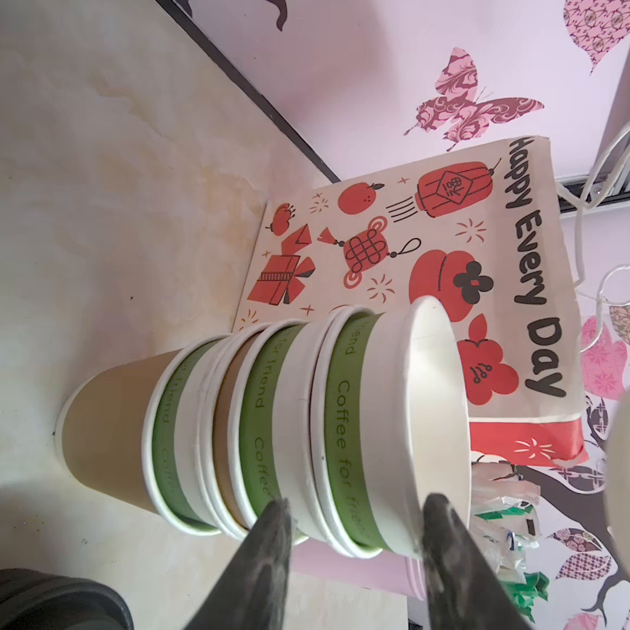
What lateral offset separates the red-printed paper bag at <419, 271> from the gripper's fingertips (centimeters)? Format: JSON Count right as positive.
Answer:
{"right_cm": 5.1}
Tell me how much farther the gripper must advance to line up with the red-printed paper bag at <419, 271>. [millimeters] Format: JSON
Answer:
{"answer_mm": 187}
